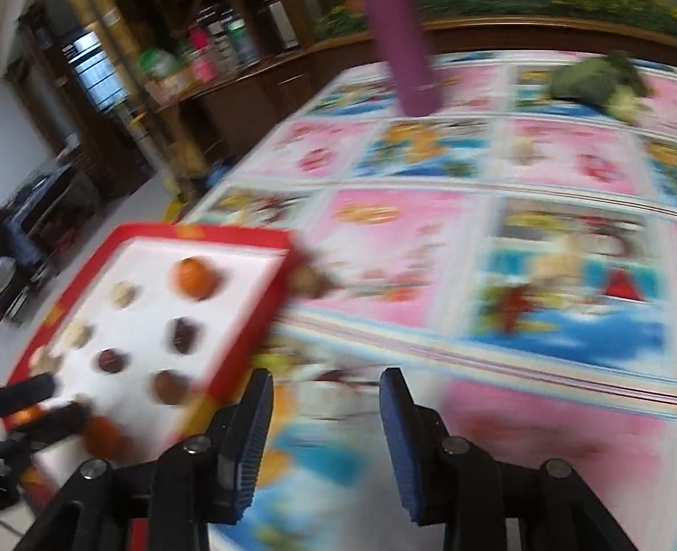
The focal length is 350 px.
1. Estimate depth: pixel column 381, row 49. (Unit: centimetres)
34.2cm
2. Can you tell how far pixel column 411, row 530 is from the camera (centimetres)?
12.1cm
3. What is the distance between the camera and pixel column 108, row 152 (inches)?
115.8in
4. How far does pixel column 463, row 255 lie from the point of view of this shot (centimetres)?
21.8cm
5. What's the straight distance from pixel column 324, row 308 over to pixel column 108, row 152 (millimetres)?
3828mm
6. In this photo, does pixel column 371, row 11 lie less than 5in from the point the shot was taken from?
nope
